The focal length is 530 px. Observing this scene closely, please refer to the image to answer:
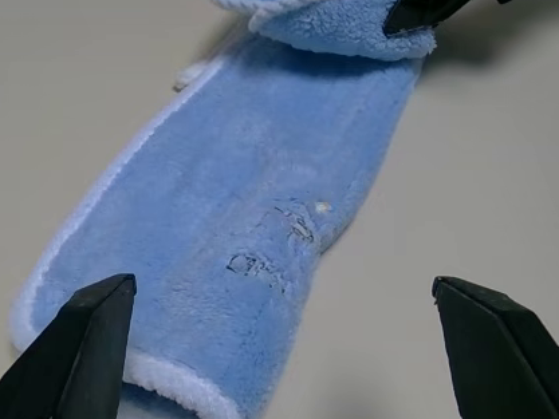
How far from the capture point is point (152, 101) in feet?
0.88

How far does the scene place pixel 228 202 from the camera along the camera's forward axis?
200 millimetres

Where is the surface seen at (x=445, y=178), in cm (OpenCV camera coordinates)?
(6.9, -1.3, 22.8)

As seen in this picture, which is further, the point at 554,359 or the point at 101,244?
the point at 101,244

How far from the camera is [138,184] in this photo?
0.670ft

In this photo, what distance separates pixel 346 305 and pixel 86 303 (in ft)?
0.35

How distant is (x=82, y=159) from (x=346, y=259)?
128mm

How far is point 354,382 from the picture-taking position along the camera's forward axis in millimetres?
163

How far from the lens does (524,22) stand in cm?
31.9

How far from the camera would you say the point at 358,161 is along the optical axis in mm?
226

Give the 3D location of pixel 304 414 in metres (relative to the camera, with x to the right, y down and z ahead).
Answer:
(0.008, 0.061, 0.155)

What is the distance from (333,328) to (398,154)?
9.6 centimetres

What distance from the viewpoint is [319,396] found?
0.16 m

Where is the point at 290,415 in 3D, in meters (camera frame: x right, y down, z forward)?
(0.003, 0.062, 0.155)

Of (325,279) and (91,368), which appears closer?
(91,368)

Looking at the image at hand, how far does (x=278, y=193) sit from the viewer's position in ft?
0.68

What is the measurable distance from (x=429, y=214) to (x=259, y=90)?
10.0 cm

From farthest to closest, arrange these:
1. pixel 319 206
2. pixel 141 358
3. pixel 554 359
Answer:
pixel 319 206, pixel 141 358, pixel 554 359

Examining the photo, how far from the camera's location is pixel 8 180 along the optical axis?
229mm

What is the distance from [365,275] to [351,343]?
0.03m

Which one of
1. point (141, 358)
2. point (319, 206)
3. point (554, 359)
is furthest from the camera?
point (319, 206)

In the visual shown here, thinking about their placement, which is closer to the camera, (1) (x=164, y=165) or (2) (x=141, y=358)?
(2) (x=141, y=358)

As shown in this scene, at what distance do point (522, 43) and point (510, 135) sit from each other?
0.276 feet
